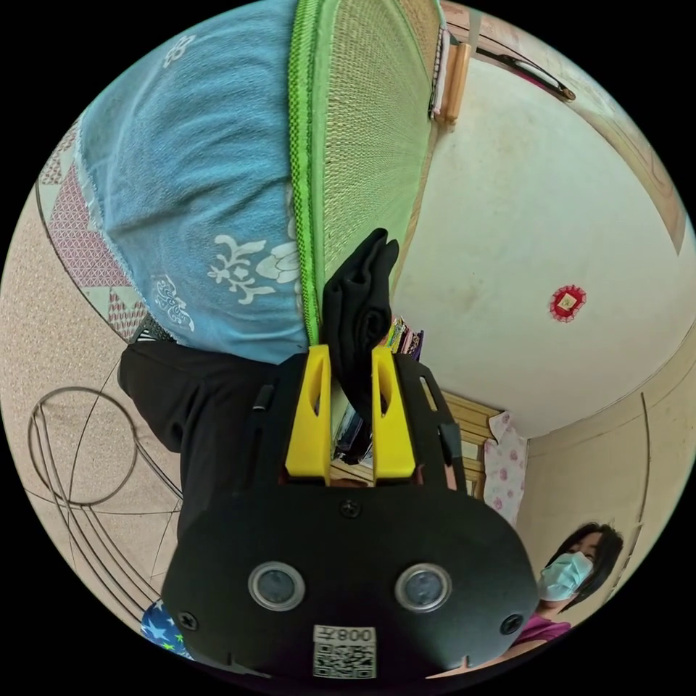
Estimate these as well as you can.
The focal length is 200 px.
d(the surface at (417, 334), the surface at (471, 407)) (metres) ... 1.8
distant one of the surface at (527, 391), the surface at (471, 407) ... surface at (471, 407)
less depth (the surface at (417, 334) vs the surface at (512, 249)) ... surface at (512, 249)
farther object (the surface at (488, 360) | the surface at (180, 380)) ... surface at (488, 360)
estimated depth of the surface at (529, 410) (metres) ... 2.4
